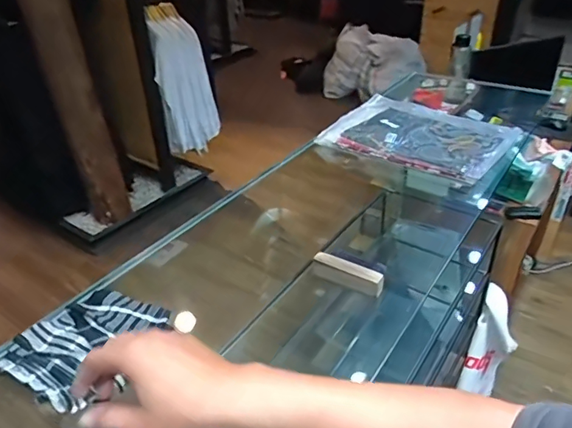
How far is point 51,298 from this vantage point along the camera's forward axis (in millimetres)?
2468

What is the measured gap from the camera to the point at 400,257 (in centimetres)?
165.2

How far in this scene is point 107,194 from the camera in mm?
2789

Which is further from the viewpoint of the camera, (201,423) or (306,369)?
(306,369)

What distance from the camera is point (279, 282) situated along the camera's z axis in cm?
251.4

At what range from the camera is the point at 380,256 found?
5.478ft

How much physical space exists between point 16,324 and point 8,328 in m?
0.034

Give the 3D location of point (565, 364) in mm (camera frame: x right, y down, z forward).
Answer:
(1211, 652, 2017)

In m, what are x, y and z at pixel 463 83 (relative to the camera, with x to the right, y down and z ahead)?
(0.631, -0.463, 1.651)

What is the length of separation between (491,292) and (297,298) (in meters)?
0.749

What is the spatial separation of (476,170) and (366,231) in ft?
2.734

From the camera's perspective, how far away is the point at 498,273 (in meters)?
1.784

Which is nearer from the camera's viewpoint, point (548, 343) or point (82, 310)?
point (82, 310)

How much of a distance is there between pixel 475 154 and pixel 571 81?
1529 mm

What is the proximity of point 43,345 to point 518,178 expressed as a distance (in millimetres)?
1443

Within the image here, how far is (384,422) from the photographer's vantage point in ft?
1.298

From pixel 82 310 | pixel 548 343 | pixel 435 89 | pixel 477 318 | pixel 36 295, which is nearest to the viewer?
pixel 82 310

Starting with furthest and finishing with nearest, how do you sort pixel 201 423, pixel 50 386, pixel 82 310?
1. pixel 82 310
2. pixel 50 386
3. pixel 201 423

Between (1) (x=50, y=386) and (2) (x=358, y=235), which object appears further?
(2) (x=358, y=235)

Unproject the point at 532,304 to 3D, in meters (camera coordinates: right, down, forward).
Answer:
(1.199, 0.440, 2.268)

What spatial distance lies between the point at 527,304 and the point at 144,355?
2.299 metres

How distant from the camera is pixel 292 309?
6.282 feet

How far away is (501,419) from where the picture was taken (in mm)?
393
